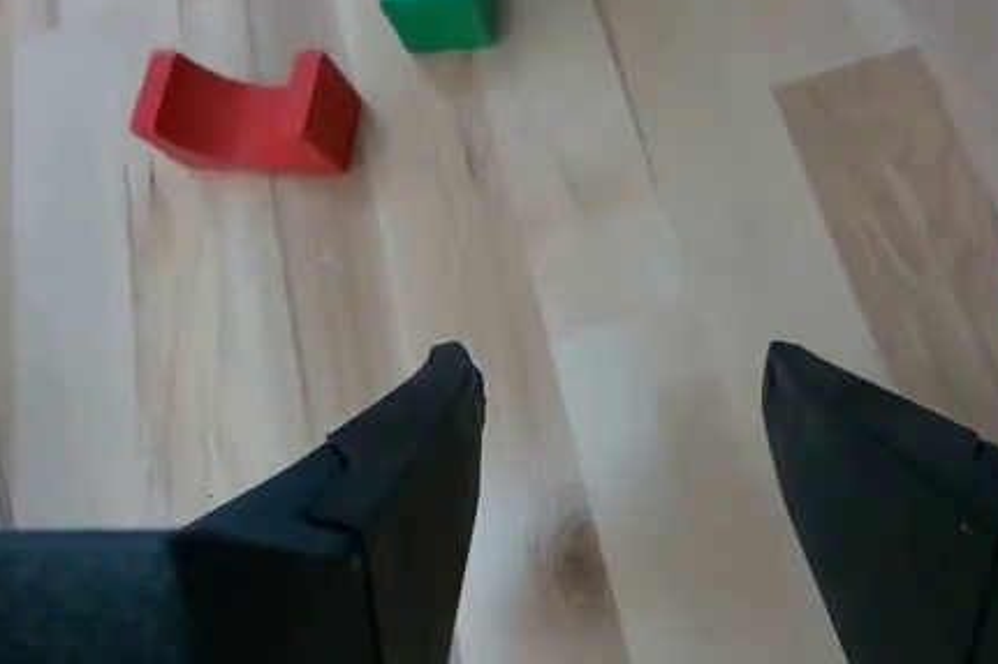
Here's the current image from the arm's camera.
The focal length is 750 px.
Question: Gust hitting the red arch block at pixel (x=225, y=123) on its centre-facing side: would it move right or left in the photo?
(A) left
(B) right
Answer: (A)

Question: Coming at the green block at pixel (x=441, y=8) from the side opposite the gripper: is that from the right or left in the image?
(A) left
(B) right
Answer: (A)

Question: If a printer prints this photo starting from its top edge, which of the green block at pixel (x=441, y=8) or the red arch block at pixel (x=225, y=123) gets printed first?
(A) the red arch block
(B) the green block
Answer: (B)

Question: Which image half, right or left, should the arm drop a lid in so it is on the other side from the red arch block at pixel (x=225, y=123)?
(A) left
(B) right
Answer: (B)

